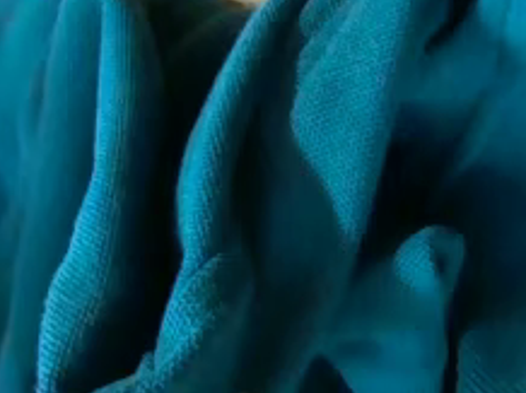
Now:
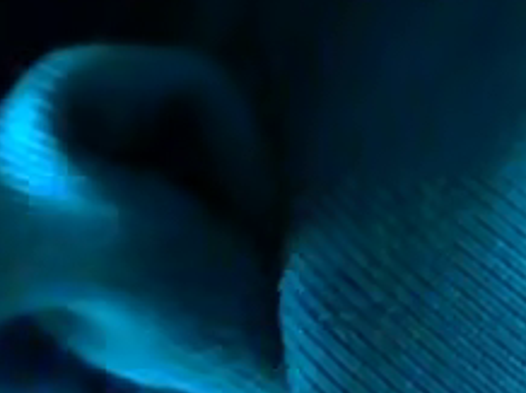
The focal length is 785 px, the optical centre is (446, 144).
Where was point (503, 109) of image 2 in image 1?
out of view
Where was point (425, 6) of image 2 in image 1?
out of view
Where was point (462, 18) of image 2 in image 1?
out of view
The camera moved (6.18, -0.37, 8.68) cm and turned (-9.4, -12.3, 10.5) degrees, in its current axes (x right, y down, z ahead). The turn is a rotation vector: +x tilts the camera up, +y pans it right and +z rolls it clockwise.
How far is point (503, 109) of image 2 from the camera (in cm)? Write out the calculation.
Match in image 1: out of view, so can't triangulate
Estimated depth ≈ 8.3 cm
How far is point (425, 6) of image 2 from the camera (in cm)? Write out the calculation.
Match in image 1: out of view, so can't triangulate
Estimated depth ≈ 9.3 cm
